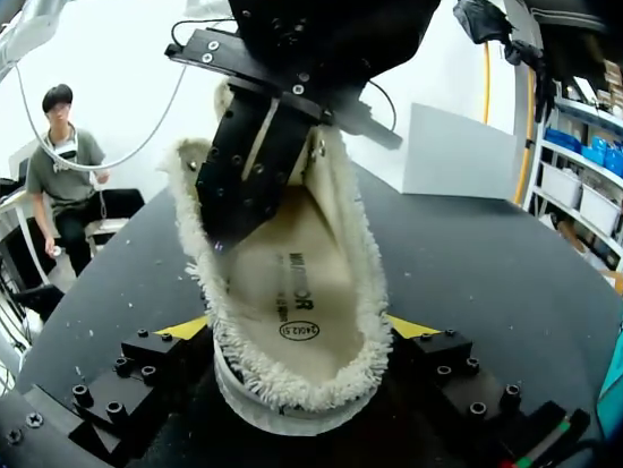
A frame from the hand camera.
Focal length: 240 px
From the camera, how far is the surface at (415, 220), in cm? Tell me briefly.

From the viewpoint of this photo, the surface at (415, 220) is 26.5 cm away.

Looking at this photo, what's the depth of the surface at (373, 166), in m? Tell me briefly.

The surface at (373, 166) has a depth from the camera of 0.440 m.

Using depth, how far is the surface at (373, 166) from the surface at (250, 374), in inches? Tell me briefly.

Between the surface at (373, 166) and the surface at (250, 374), the distance is 17.1 in.

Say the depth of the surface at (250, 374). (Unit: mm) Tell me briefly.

In this image, the depth of the surface at (250, 374) is roughly 68 mm.

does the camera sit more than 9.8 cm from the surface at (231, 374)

no

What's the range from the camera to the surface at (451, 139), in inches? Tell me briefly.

The range from the camera to the surface at (451, 139) is 12.5 in.

